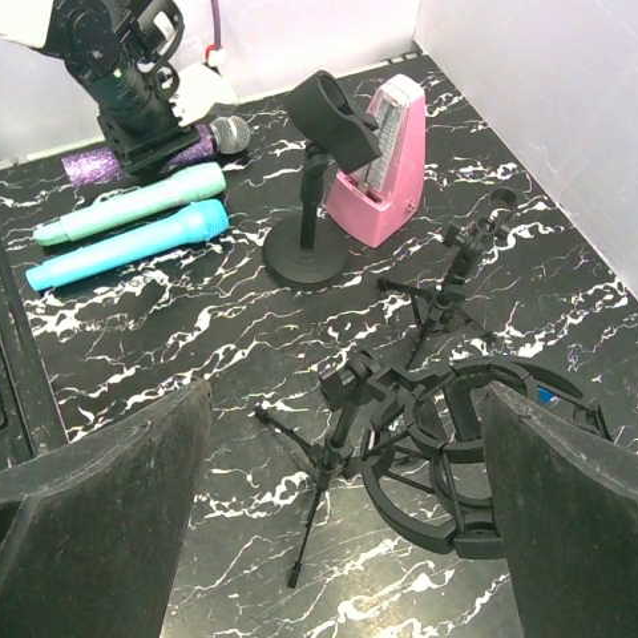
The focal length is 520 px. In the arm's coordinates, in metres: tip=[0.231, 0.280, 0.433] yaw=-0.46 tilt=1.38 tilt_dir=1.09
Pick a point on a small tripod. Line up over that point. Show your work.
Small tripod: at (444, 302)
Spot straight below the gripper: (296, 553)
Error right in the image: about 0.134 m
Error up in the image: about 0.224 m
Image right, in the arm's axes = (cos(yaw), sin(yaw)) = (cos(-0.46), sin(-0.46)) = (0.896, -0.444)
Image up, in the arm's axes = (-sin(yaw), cos(yaw)) = (0.444, 0.896)
Move = error right * image right + error up * image up = 0.134 * (0.896, -0.444) + 0.224 * (0.444, 0.896) = (0.220, 0.141) m
Target = tip + move = (0.231, 0.280) + (0.220, 0.141) = (0.451, 0.421) m
Distance to move = sqrt(0.220^2 + 0.141^2) = 0.261 m
Lined up to begin with (within 0.02 m)? 0.261 >= 0.02, so no
